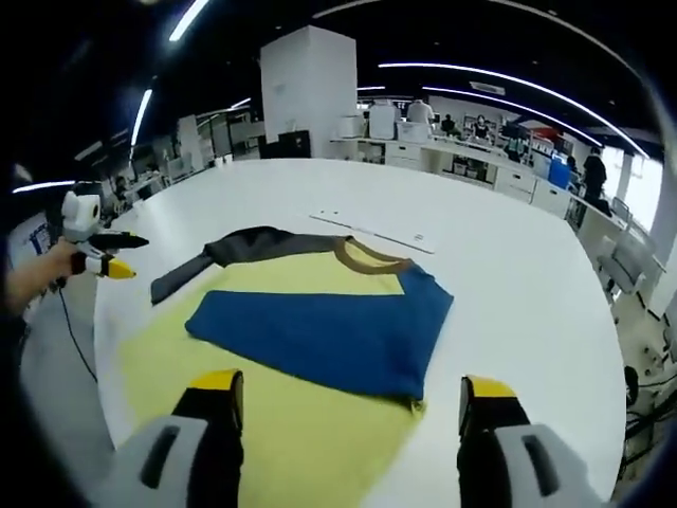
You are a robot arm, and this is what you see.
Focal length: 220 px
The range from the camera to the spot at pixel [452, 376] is 19.9cm.
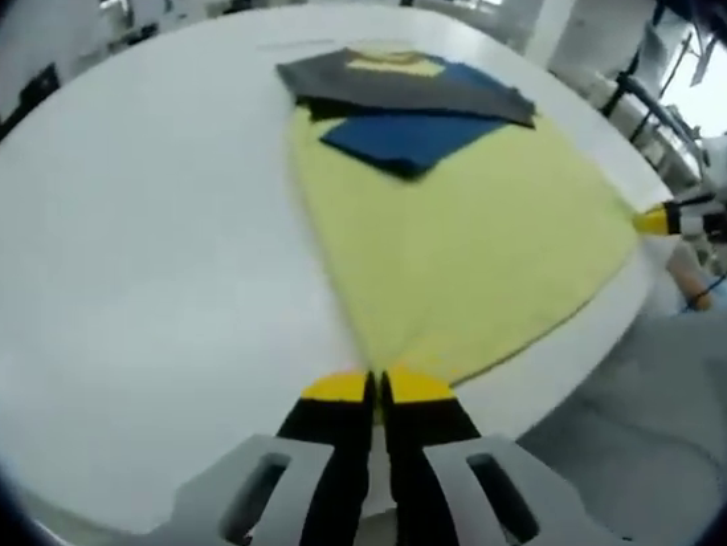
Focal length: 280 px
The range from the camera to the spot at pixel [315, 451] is 6.2cm.
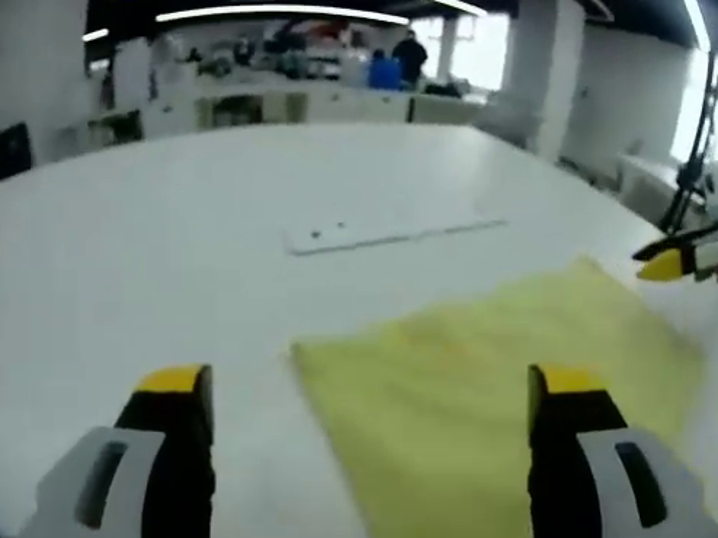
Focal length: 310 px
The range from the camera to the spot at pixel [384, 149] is 61.5cm.
